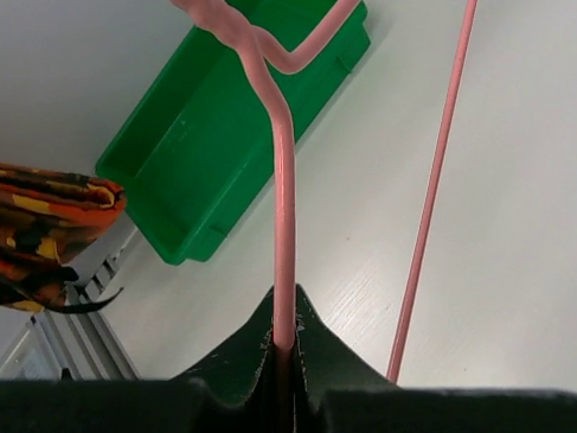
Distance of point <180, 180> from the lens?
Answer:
0.662 m.
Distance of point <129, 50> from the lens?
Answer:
0.623 m.
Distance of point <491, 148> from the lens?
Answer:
0.445 m.
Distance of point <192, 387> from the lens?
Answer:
0.034 m.
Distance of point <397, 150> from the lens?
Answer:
0.498 m.
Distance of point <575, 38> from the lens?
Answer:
0.437 m.
